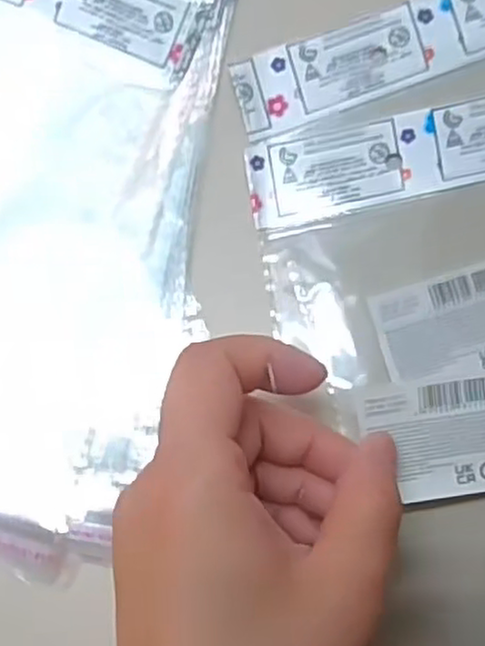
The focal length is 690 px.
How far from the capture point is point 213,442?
174mm

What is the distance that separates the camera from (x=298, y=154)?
26.4 cm

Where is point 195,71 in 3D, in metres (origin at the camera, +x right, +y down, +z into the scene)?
(-0.018, -0.089, 0.273)

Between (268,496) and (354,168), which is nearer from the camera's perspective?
(268,496)

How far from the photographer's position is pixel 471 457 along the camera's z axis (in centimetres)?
22.5

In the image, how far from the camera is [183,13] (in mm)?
274

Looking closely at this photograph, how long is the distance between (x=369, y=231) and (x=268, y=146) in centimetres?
4.7

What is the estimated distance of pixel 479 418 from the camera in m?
0.227

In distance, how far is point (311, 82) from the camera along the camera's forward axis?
0.271m

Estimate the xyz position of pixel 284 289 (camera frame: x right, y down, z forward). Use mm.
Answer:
(14, -10, 255)

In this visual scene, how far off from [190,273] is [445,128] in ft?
0.329

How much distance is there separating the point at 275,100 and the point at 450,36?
2.48 inches

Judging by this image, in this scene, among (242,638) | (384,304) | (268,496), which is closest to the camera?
(242,638)

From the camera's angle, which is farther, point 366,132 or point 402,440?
point 366,132

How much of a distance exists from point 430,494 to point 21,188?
0.184 meters

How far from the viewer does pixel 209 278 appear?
25.8 centimetres

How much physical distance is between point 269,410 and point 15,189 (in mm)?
132

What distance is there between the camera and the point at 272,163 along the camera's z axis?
0.863ft

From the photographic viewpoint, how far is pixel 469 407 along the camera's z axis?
22.7 centimetres

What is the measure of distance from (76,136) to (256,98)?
0.219ft

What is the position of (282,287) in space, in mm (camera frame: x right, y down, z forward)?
(14, -11, 255)

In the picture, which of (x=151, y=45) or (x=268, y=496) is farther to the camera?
(x=151, y=45)

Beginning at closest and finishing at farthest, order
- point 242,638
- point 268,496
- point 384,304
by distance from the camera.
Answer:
point 242,638, point 268,496, point 384,304
